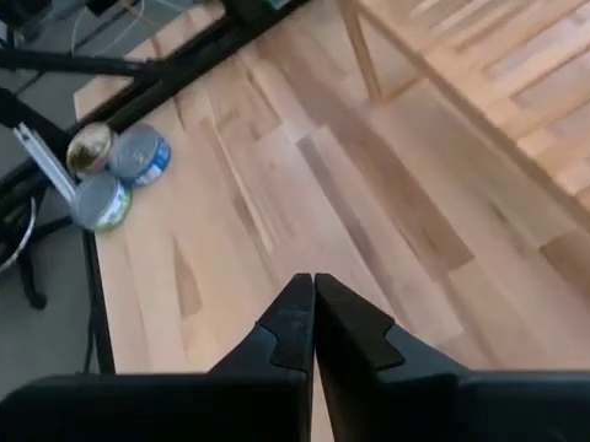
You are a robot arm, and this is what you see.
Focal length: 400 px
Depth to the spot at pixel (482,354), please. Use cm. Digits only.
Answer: 33.3
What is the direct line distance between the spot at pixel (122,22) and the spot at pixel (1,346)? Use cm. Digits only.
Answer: 209.8
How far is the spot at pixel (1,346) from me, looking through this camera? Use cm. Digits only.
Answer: 178.9
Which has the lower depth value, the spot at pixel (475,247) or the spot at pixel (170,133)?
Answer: spot at pixel (475,247)
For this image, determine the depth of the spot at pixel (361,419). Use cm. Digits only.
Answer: 6.5
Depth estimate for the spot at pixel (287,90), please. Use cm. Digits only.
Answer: 54.0
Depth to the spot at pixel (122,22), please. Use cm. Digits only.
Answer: 261.0
